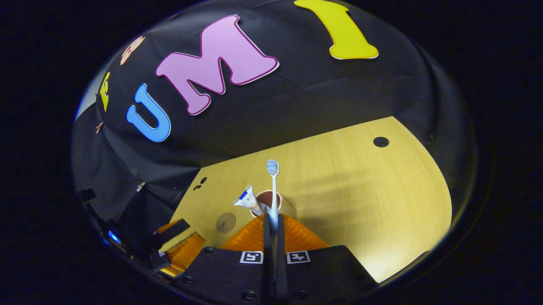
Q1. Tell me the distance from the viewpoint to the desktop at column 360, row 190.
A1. 0.266 meters.

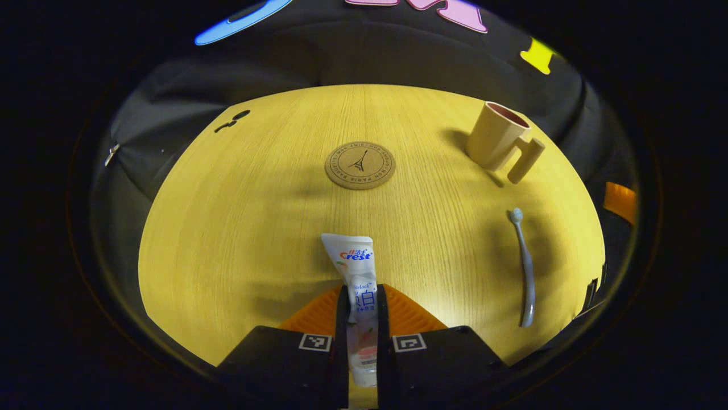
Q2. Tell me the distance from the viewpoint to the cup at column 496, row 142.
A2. 0.189 meters.

